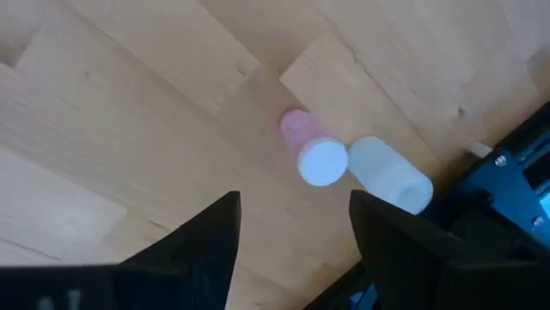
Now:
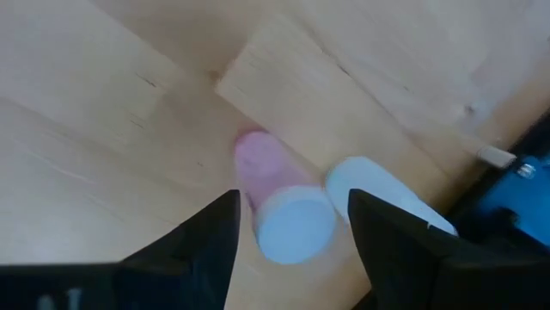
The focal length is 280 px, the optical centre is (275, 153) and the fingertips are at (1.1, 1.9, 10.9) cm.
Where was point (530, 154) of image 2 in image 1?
[506, 149]
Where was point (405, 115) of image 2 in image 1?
[410, 111]
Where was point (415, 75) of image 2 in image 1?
[420, 81]
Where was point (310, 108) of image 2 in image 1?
[341, 97]
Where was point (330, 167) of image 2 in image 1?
[352, 142]
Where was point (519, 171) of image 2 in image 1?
[495, 161]
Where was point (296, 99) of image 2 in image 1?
[332, 90]
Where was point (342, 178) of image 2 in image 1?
[360, 150]
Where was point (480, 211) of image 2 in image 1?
[463, 191]
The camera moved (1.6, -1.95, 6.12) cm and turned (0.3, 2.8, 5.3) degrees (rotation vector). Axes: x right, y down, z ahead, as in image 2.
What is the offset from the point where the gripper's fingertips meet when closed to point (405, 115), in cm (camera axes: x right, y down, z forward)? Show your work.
Match in image 1: (410, 111)
Lens distortion: small, but the shift is too small to rely on once the turn is undone
Estimated depth ≈ 15.7 cm
Right of the camera = (x - centre x) · depth / focal length = (405 - 275) · 15.7 / 280 = 7.3 cm
Down from the camera = (y - centre y) · depth / focal length = (115 - 153) · 15.7 / 280 = -2.1 cm
From the fingertips = (right, down, depth) - fingertips = (7.3, -2.1, 15.7) - (1.1, 1.9, 10.9) = (6.2, -4.0, 4.8) cm
Would the fingertips close on that exact spot? no
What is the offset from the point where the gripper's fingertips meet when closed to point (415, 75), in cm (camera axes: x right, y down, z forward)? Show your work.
Match in image 1: (420, 81)
Lens distortion: small
With the camera's turn undone = (420, 81) rotated by (-0.3, -2.8, -5.3) degrees = (396, 72)
Disparity in x = 396 - 415 = -19 px
Pixels from centre = 396 - 275 = 121 px
Depth = (focal length · move right - pixels from centre · move ahead) / disparity = (280 · 1.6 - 121 · 6.12) / (-19) = (448 - 740.52) / (-19) = -292.52 / (-19) = 15.4 cm
Right of the camera = (x - centre x) · depth / focal length = (415 - 275) · 15.4 / 280 = 7.7 cm
Down from the camera = (y - centre y) · depth / focal length = (75 - 153) · 15.4 / 280 = -4.3 cm
From the fingertips = (right, down, depth) - fingertips = (7.7, -4.3, 15.4) - (1.1, 1.9, 10.9) = (6.6, -6.2, 4.5) cm
Would the fingertips close on that exact spot? no
